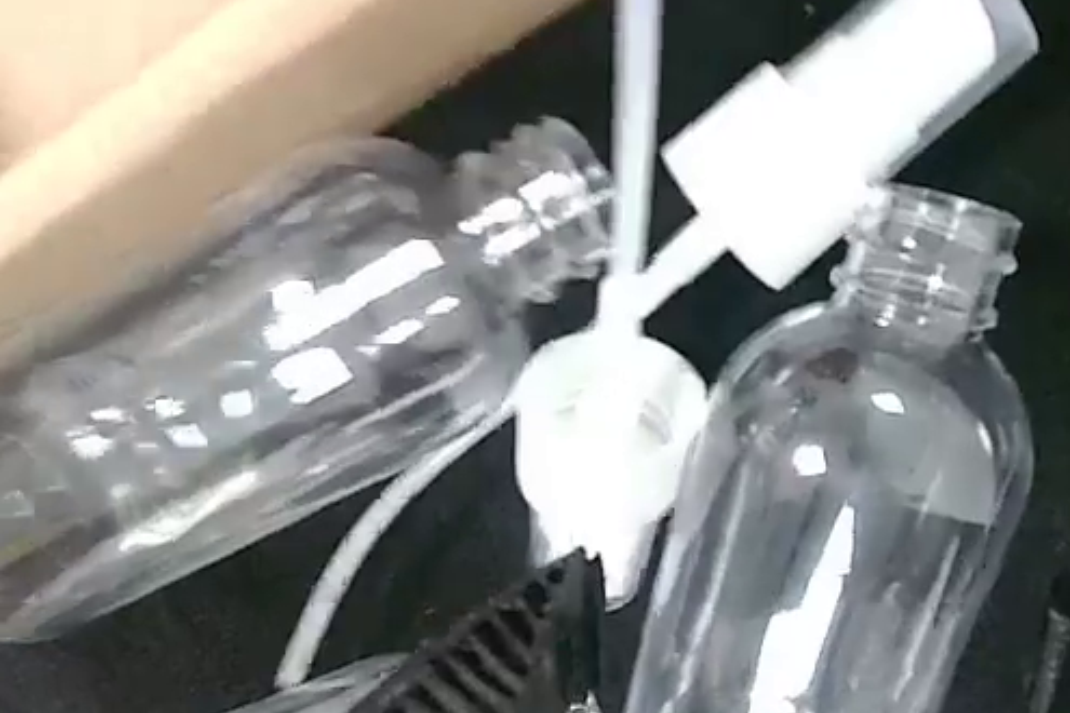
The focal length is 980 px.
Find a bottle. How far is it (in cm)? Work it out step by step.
Pixel: (333, 335)
Endpoints: (217, 223), (345, 495)
Span in the image = sqrt((345 - 217)^2 + (495 - 223)^2) = 301 px
True span: about 4.1 cm
Distance = focal length * true span / span in the image = 980 * 4.1 / 301 = 13.3 cm
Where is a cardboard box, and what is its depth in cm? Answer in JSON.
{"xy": [161, 139], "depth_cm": 10.2}
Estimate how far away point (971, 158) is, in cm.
13.1
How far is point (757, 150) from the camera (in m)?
0.12
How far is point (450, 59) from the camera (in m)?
0.13
